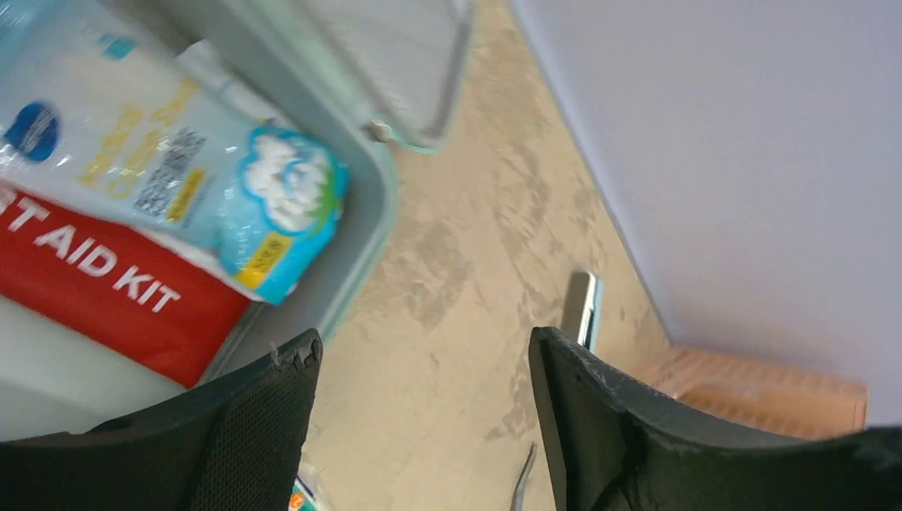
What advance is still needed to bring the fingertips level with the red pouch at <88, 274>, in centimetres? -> about 5.5 cm
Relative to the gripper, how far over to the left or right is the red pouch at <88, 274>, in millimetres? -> left: 164 mm
